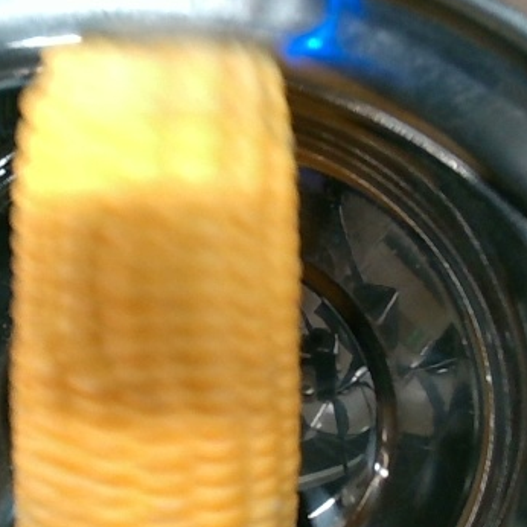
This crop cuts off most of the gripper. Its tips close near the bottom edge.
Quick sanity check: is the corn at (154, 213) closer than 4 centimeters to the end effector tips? No.
